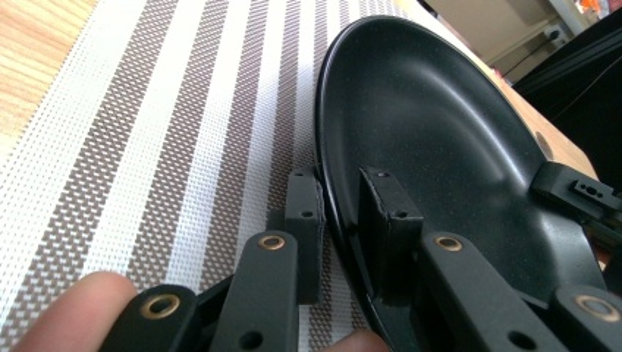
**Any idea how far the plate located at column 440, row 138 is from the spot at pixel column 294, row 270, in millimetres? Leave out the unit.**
181

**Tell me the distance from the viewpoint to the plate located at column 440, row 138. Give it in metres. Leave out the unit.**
0.214

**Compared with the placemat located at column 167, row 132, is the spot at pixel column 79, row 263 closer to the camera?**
Yes.

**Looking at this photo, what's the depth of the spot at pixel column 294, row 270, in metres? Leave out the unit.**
0.063

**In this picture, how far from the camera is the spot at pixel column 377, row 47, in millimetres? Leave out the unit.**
192

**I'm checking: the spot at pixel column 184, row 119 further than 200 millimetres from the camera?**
No.

